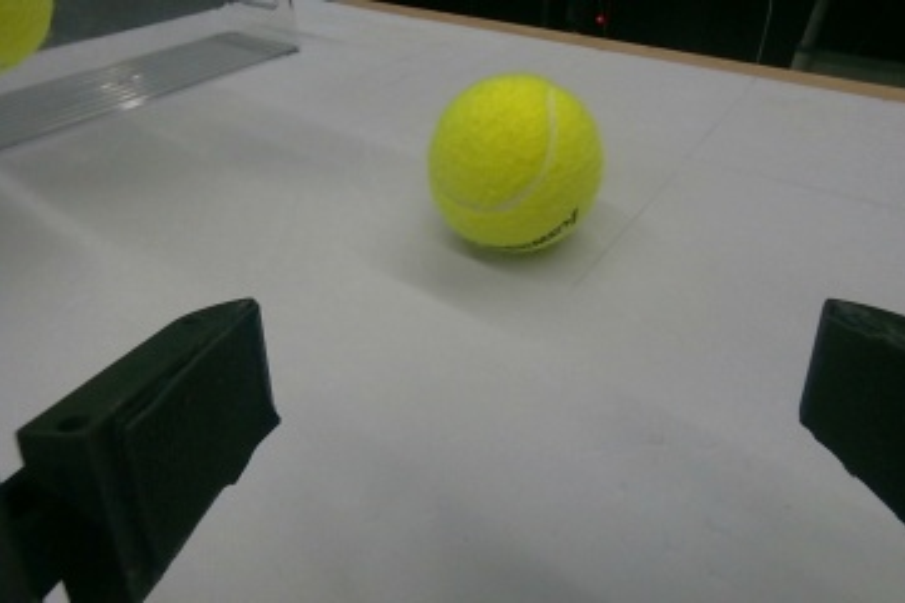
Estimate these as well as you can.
To grasp the tennis ball located at (514, 154), the gripper must open about 62 millimeters.
From the lens, the tennis ball located at (514, 154) is about 178 millimeters away.
